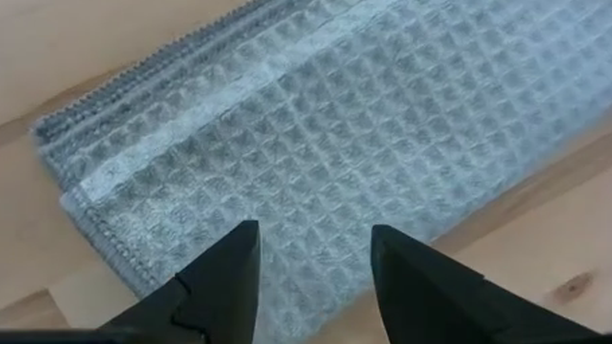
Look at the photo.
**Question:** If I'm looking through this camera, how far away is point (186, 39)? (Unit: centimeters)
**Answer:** 13.5

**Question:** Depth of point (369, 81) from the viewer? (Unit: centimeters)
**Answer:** 14.3

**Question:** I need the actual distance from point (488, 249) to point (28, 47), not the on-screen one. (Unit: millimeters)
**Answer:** 169

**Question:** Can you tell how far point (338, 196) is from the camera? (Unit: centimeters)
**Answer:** 14.3

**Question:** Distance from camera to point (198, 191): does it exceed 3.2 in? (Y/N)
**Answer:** Y

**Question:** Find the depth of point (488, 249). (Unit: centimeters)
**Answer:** 16.4

